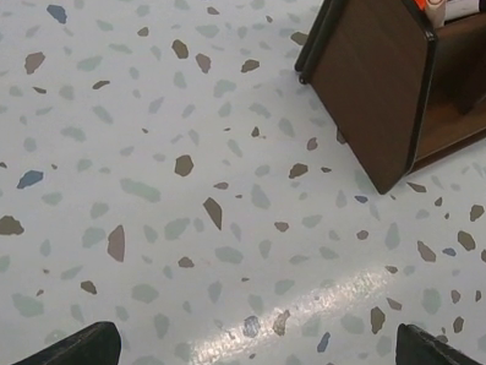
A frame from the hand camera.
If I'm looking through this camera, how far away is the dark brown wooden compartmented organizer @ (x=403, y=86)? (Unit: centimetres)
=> Roughly 31.9 cm
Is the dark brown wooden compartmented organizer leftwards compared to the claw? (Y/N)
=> N
